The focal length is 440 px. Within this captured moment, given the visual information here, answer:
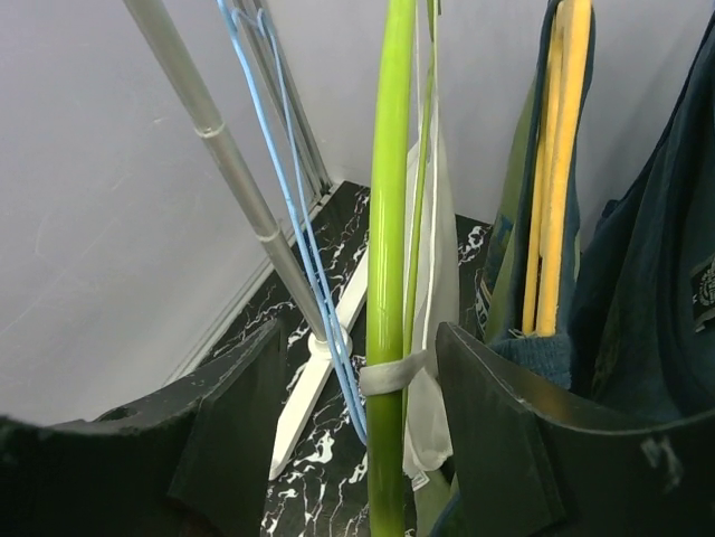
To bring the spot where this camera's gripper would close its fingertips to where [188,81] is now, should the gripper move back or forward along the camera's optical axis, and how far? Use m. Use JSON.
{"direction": "forward", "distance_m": 0.132}

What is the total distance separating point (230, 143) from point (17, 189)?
273 millimetres

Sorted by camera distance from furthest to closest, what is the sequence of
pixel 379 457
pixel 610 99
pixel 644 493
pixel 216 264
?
pixel 216 264
pixel 610 99
pixel 379 457
pixel 644 493

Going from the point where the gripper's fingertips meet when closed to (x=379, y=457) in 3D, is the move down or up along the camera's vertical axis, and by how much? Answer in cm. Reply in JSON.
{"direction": "down", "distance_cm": 3.4}

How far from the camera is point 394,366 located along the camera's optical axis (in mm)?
125

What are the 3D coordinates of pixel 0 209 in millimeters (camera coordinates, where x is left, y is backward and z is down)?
(359, -430, -63)

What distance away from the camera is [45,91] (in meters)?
0.427

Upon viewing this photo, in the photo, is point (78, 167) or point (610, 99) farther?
point (78, 167)

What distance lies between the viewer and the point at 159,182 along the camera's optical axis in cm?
56.4

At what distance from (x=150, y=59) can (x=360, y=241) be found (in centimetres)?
38.1

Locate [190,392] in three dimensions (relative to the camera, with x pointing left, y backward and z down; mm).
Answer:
(34, -87, 24)

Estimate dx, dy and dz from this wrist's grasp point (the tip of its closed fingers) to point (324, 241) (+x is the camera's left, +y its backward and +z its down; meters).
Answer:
(0.061, -0.588, -0.073)

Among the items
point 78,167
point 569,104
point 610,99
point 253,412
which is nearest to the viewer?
point 253,412

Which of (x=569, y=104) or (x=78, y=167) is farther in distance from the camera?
(x=78, y=167)

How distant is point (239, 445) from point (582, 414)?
0.227ft

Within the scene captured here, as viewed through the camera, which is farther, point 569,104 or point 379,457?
point 569,104

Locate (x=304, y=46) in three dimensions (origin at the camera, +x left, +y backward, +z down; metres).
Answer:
(0.079, -0.601, -0.313)

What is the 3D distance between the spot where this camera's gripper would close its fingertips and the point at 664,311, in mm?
234

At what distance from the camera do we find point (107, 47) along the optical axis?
0.460 metres

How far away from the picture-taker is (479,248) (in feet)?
2.188

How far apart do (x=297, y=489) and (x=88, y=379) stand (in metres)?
0.313

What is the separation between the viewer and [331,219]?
0.762 metres

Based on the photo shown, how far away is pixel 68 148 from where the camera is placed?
0.461m

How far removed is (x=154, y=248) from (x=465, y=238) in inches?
17.84

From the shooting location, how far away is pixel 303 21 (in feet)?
1.864

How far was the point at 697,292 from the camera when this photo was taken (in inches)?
9.73

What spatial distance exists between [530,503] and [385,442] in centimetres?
6.4
